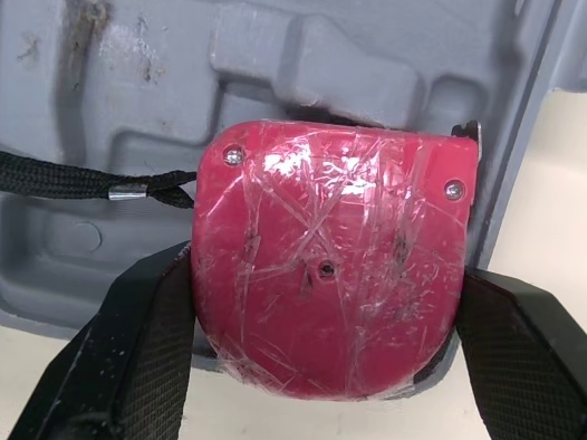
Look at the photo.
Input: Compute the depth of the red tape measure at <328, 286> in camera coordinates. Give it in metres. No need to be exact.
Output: The depth is 0.09 m.
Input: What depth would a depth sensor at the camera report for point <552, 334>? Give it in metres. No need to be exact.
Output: About 0.07 m.
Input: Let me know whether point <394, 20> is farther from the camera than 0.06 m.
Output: yes
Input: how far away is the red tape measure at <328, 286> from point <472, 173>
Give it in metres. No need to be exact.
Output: That's roughly 0.04 m.
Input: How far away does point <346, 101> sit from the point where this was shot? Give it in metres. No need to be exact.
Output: About 0.10 m.
